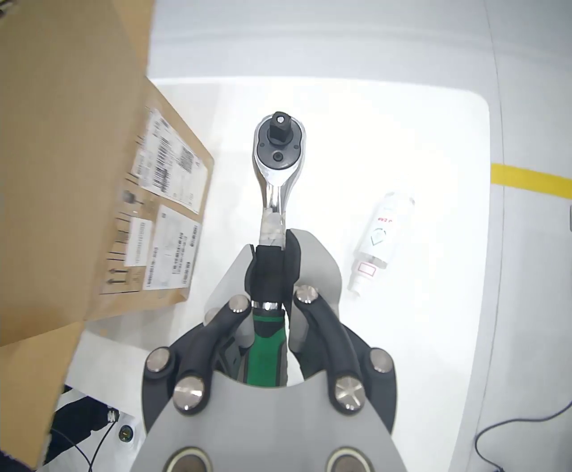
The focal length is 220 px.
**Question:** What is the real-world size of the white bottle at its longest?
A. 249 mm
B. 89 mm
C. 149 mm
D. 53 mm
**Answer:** C

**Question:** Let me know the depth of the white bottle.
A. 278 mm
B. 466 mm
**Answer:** A

